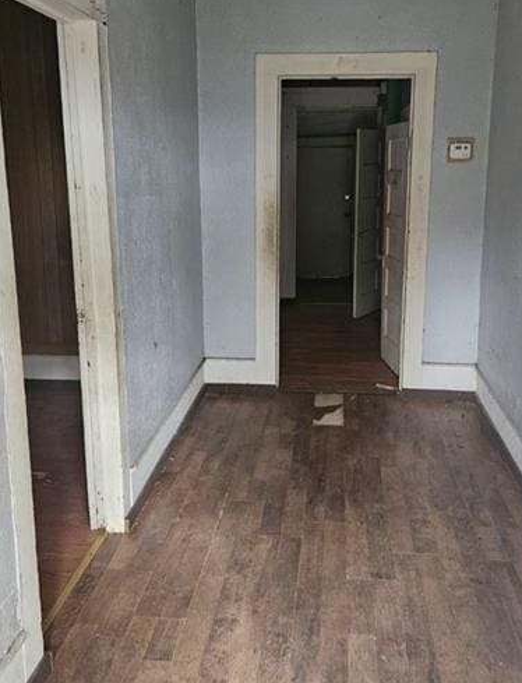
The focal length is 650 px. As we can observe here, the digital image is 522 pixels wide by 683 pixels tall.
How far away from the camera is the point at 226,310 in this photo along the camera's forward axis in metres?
4.33

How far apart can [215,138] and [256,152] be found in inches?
10.8

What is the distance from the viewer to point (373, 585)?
7.77ft

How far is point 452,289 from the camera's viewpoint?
4.13 metres

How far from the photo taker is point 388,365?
4808 mm

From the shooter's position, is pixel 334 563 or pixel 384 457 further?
pixel 384 457

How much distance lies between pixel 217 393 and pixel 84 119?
2.30 metres

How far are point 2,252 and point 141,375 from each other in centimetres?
138

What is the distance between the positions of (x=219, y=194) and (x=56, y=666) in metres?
2.90

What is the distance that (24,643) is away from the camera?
1.85 metres

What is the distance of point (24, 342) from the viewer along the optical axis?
14.6ft

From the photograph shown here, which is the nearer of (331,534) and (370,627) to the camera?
(370,627)

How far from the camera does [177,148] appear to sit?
3.55m

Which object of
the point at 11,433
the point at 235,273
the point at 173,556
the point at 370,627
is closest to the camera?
the point at 11,433

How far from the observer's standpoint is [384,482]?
123 inches

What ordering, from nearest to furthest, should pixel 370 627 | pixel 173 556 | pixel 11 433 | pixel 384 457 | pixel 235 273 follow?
pixel 11 433 < pixel 370 627 < pixel 173 556 < pixel 384 457 < pixel 235 273

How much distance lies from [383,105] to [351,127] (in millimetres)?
1776

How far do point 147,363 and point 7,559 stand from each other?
138cm

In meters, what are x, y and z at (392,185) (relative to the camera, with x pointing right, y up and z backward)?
(0.94, 1.11, -4.53)

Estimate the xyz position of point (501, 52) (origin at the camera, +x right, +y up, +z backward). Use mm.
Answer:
(1370, 1644, -3570)

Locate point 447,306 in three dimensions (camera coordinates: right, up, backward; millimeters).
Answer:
(1207, 229, -4165)

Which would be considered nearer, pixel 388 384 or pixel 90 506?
pixel 90 506

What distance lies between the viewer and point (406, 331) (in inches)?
167
